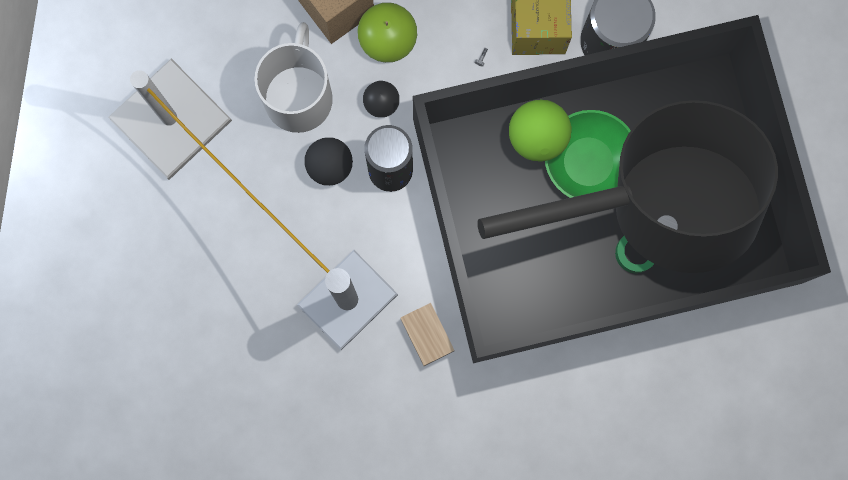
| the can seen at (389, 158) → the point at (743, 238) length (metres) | 0.39 |
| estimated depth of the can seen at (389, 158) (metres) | 1.55 |
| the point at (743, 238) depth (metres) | 1.53 |
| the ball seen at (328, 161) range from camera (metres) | 1.63 |
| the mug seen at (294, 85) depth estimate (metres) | 1.69 |
